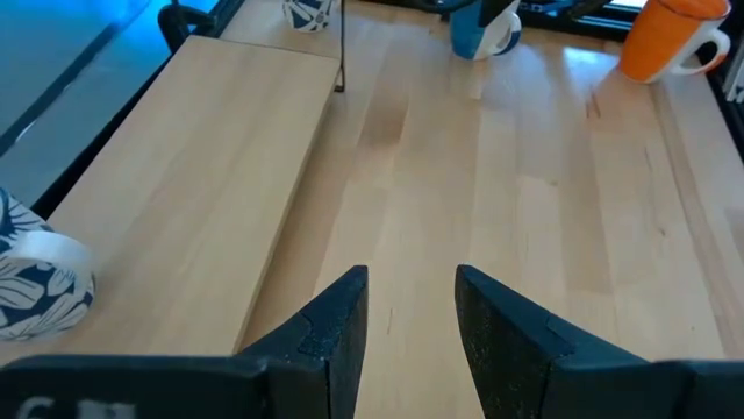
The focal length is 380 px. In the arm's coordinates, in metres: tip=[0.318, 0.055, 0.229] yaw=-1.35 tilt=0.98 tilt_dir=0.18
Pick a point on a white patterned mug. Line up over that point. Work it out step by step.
White patterned mug: pixel (34, 279)
Spot straight below the gripper: (374, 409)
Error right in the image: about -0.212 m
Error up in the image: about 0.052 m
Image right, in the arm's axes = (cos(yaw), sin(yaw)) = (cos(-1.35), sin(-1.35)) = (0.219, -0.976)
Image up, in the arm's axes = (-sin(yaw), cos(yaw)) = (0.976, 0.219)
Move = error right * image right + error up * image up = -0.212 * (0.219, -0.976) + 0.052 * (0.976, 0.219) = (0.004, 0.218) m
Target = tip + move = (0.318, 0.055) + (0.004, 0.218) = (0.322, 0.273) m
Distance to move = sqrt(0.004^2 + 0.218^2) = 0.218 m
Already lined up (within 0.02 m)? 0.218 >= 0.02, so no
